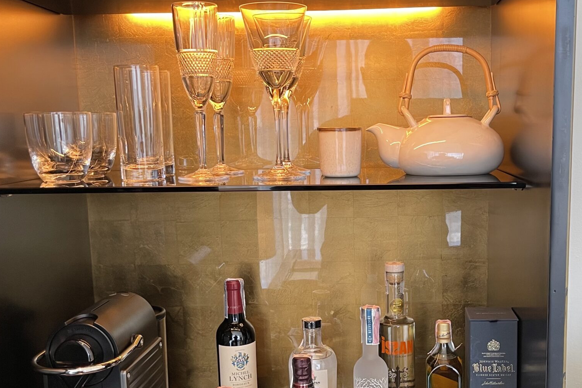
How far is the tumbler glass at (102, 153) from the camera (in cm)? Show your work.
Opposite edges: (106, 112), (97, 185)
Physical span ≈ 12.7 cm
Span in the image = sqrt((106 - 97)^2 + (185 - 112)^2) = 74 px
Focal length ≈ 700 px
Distance = focal length * physical span / span in the image = 700 * 12.7 / 74 = 120.1 cm
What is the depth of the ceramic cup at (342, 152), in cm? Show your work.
Opposite edges: (339, 127), (339, 177)
Physical span ≈ 8.6 cm
Span in the image = 177 - 127 = 50 px
Distance = focal length * physical span / span in the image = 700 * 8.6 / 50 = 120.4 cm
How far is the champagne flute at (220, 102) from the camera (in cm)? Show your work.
Opposite edges: (218, 16), (228, 175)
Physical span ≈ 28.0 cm
Span in the image = sqrt((228 - 218)^2 + (175 - 16)^2) = 159 px
Distance = focal length * physical span / span in the image = 700 * 28.0 / 159 = 123.3 cm
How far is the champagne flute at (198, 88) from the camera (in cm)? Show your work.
Opposite edges: (195, 1), (202, 185)
Physical span ≈ 31.1 cm
Span in the image = sqrt((202 - 195)^2 + (185 - 1)^2) = 184 px
Distance = focal length * physical span / span in the image = 700 * 31.1 / 184 = 118.3 cm
